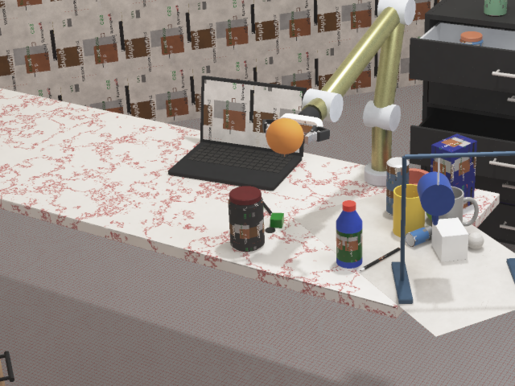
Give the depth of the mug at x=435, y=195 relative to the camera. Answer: 2.36 m
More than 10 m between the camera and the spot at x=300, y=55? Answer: no
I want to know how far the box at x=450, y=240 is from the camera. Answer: 2.51 m
